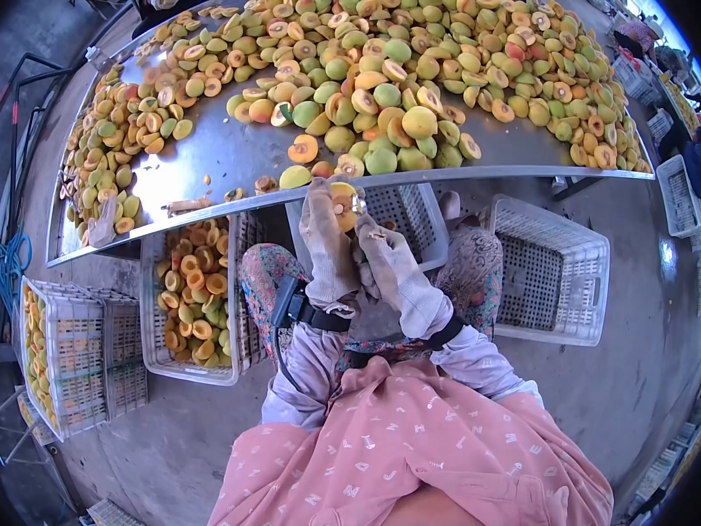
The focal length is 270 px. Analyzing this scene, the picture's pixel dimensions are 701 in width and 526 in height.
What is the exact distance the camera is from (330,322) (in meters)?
0.331

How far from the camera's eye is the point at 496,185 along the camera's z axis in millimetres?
892

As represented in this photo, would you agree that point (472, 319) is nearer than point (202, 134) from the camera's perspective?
Yes

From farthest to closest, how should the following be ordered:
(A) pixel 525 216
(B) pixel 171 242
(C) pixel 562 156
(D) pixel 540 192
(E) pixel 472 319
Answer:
(D) pixel 540 192 → (B) pixel 171 242 → (A) pixel 525 216 → (C) pixel 562 156 → (E) pixel 472 319

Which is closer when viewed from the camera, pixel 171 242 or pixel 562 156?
pixel 562 156

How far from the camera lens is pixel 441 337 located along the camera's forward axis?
30.4cm

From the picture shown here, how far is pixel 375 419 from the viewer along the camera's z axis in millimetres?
260

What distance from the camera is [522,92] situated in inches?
19.00

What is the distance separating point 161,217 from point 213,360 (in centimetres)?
42.4

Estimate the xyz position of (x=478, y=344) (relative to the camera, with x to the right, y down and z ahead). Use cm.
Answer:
(16.0, 10.1, 29.8)

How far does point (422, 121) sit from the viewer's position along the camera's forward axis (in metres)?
0.413

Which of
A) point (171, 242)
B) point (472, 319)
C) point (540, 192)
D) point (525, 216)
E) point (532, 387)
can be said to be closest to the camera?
point (532, 387)

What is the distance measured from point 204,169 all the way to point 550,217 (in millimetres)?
923

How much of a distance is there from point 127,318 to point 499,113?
132.4 cm

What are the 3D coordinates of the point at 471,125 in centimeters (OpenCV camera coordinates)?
(28.3, -31.6, 51.9)

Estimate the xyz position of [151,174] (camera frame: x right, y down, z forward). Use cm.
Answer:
(-52.4, -23.5, 54.0)

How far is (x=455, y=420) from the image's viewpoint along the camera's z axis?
23.2 centimetres

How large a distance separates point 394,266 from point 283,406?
22.7cm

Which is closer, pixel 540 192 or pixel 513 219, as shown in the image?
pixel 513 219

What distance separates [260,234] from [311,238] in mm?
597

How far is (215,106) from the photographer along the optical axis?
556 millimetres

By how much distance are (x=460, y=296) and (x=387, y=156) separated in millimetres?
275

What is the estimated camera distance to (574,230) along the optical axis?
62.6 cm
